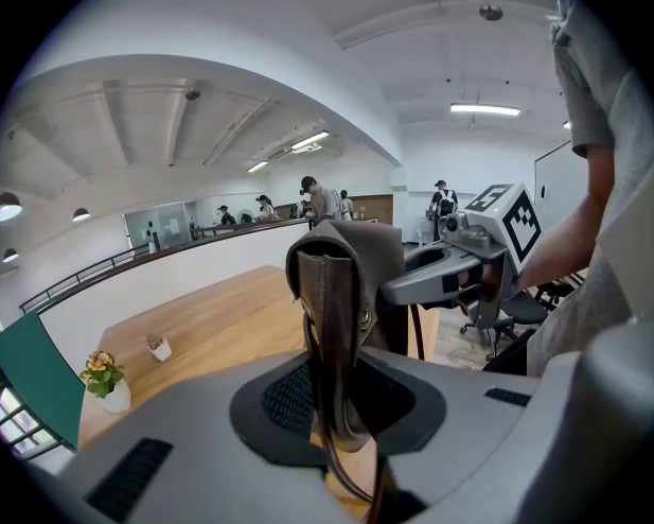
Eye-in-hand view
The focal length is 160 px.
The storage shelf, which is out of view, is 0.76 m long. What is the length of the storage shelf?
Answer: 0.76 m.
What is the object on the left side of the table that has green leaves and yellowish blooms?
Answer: It is a flowering plant in a white pot.
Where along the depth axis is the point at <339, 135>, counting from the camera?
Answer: ~3.61 m.
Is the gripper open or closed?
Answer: It appears closed on an object.
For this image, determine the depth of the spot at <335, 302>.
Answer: ~0.08 m.
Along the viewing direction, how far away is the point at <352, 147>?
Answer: ~4.20 m.
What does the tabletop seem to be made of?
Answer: Light-coloured wood.
